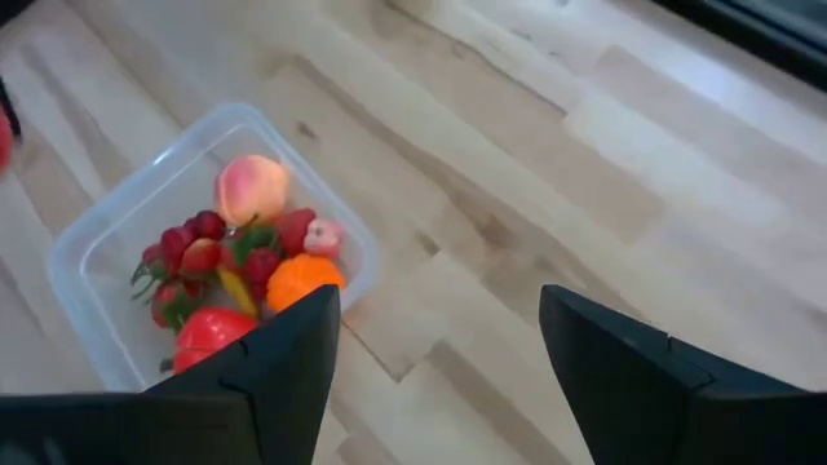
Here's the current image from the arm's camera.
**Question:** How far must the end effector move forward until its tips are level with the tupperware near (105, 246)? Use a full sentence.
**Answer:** In the pointing direction, the distance still to close between the jaws and the tupperware near (105, 246) is 17.2cm.

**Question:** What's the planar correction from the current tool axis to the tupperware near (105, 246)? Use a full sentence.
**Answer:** To center the tupperware near (105, 246) on the tool axis, the gripper moves 22.4cm to the left and 5.6cm down.

